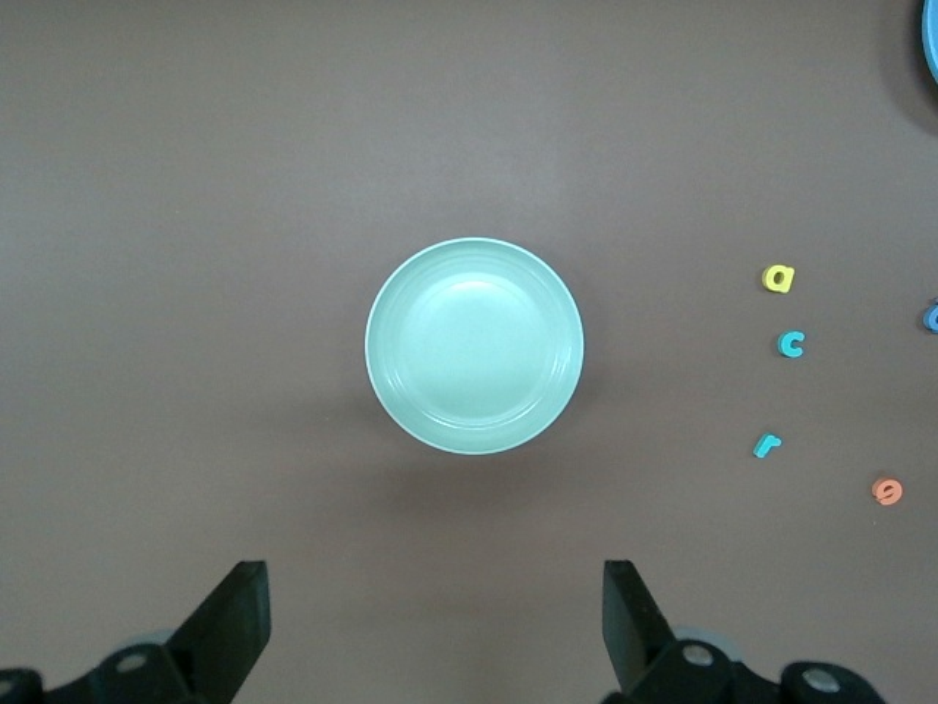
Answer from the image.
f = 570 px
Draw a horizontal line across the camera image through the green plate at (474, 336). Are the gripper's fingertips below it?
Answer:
Yes.
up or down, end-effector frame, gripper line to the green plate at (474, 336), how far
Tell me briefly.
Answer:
Moving 5 cm up aligns it.
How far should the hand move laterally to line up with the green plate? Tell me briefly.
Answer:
Roughly 1 cm to the right for the green plate.
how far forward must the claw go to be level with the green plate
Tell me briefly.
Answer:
37 cm from the fingertips.
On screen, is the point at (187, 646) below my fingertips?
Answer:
Yes.
